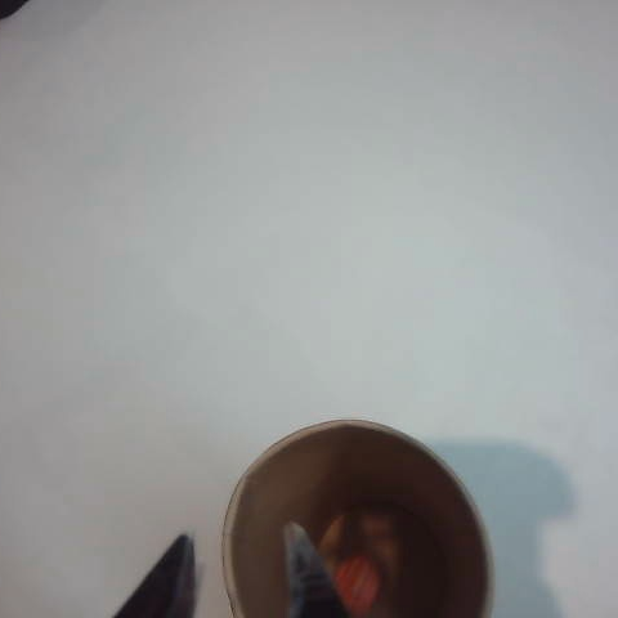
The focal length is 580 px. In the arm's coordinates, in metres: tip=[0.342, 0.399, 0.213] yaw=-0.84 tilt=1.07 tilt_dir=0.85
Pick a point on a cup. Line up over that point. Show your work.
Cup: pixel (446, 496)
Going straight down, the gripper lands at: (362, 597)
Offset right in the image ≈ 0.034 m
Offset up in the image ≈ 0.023 m
Image right, in the arm's axes = (cos(yaw), sin(yaw)) = (cos(-0.84), sin(-0.84)) = (0.667, -0.745)
Image up, in the arm's axes = (-sin(yaw), cos(yaw)) = (0.745, 0.667)
Move = offset right × image right + offset up × image up = 0.034 × (0.667, -0.745) + 0.023 × (0.745, 0.667) = (0.040, -0.010) m
Target = tip + move = (0.342, 0.399) + (0.040, -0.010) = (0.382, 0.389) m
Length of the move = √(0.040² + (-0.010)²) = 0.041 m
Already lined up (within 0.02 m)? 0.041 ≥ 0.02, so no
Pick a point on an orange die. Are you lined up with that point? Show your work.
Orange die: pixel (357, 581)
Going straight down, the gripper lands at: (362, 597)
Offset right in the image ≈ -0.002 m
Offset up in the image ≈ 0.006 m
Image right, in the arm's axes = (cos(yaw), sin(yaw)) = (cos(-0.84), sin(-0.84)) = (0.667, -0.745)
Image up, in the arm's axes = (-sin(yaw), cos(yaw)) = (0.745, 0.667)
Move = offset right × image right + offset up × image up = -0.002 × (0.667, -0.745) + 0.006 × (0.745, 0.667) = (0.003, 0.005) m
Target = tip + move = (0.342, 0.399) + (0.003, 0.005) = (0.345, 0.404) m
Length of the move = √(0.003² + 0.005²) = 0.006 m
Lined up (within 0.02 m)? 0.006 < 0.02, so yes
